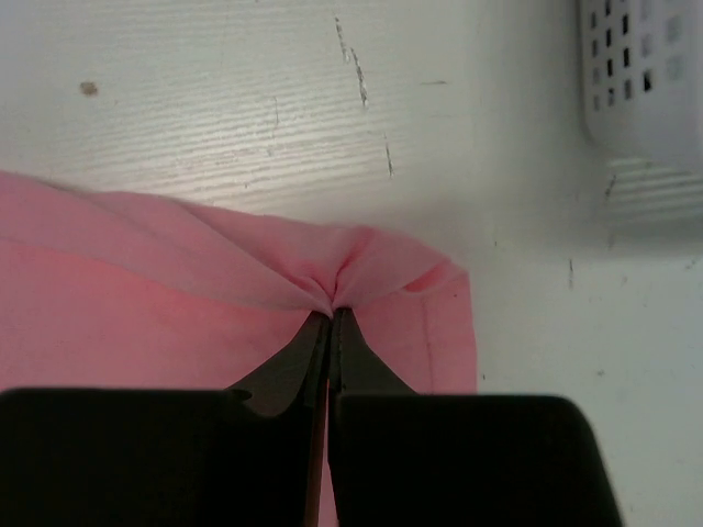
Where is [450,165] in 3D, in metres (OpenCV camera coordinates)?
(0.044, -0.047, 0.193)

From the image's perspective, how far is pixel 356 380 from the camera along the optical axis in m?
0.08

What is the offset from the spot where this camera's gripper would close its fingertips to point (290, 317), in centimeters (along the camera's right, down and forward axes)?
(-2.1, 0.5, 4.5)

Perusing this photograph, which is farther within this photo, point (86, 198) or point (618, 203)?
point (618, 203)

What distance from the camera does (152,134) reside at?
7.02 inches

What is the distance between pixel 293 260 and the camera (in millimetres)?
188

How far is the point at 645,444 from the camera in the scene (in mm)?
227

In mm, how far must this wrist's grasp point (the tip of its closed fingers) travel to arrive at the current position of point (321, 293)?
38

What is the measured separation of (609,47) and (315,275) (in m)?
0.14

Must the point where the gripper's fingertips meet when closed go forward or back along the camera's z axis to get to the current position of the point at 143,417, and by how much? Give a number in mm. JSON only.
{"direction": "back", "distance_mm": 117}

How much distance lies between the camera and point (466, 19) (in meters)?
0.18

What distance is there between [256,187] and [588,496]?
175 millimetres

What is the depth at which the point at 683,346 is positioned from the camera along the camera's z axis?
220 millimetres

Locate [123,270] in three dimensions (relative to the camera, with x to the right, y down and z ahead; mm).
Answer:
(-99, 0, 186)

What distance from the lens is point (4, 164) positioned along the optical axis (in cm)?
17.5

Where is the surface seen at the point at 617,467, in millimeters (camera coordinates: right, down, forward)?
(143, 106, 228)

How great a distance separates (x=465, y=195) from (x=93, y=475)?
18.6 centimetres

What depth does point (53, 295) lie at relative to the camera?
185mm

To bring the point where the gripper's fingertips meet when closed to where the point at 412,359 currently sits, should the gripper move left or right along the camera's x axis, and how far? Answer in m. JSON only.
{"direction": "right", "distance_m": 0.035}

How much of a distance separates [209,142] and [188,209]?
0.098 feet

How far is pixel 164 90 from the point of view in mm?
176

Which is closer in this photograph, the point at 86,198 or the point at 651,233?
the point at 86,198

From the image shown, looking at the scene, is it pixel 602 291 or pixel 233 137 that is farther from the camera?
pixel 602 291

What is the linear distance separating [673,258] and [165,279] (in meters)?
0.24

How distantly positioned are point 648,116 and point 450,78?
81mm
